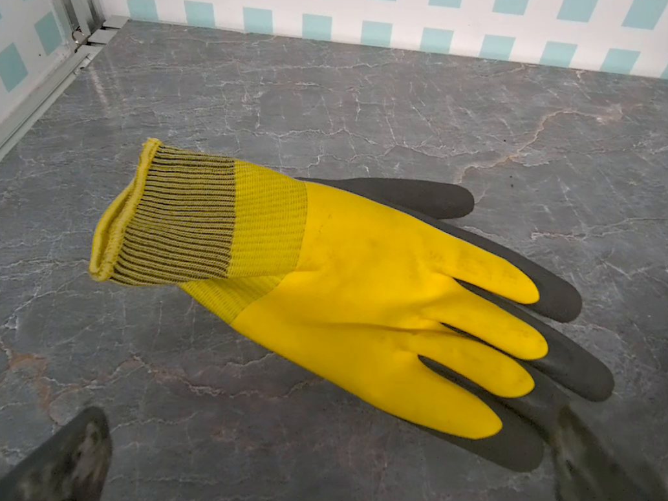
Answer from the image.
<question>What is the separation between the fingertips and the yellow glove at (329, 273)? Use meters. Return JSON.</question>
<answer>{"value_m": 0.108}</answer>
